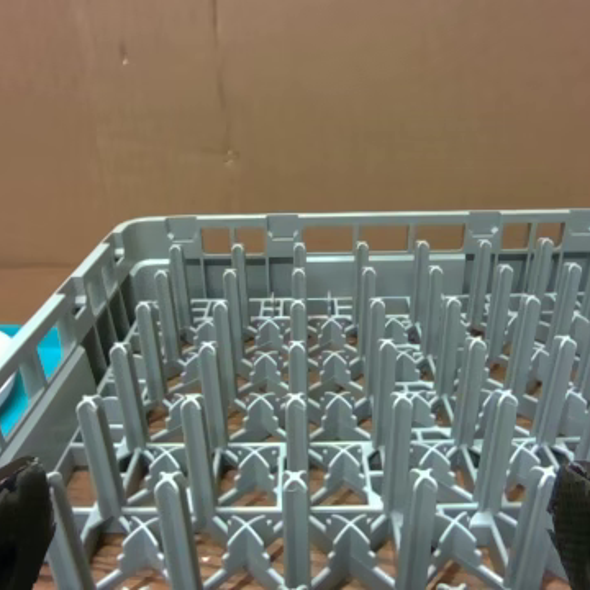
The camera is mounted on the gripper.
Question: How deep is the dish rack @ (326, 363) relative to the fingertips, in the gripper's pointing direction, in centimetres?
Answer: 27.9 cm.

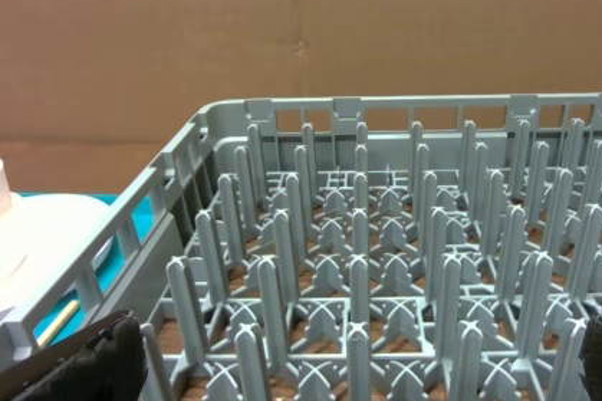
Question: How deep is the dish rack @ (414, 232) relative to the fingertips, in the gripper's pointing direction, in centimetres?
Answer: 29.3 cm.

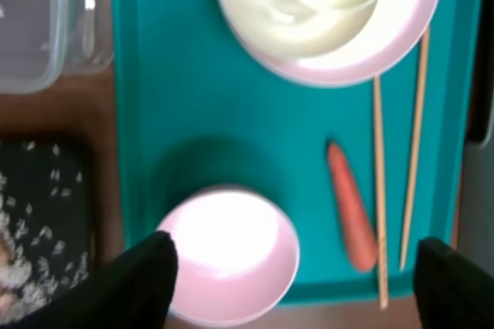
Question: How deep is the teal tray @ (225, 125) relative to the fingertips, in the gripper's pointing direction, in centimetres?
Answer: 22.5 cm.

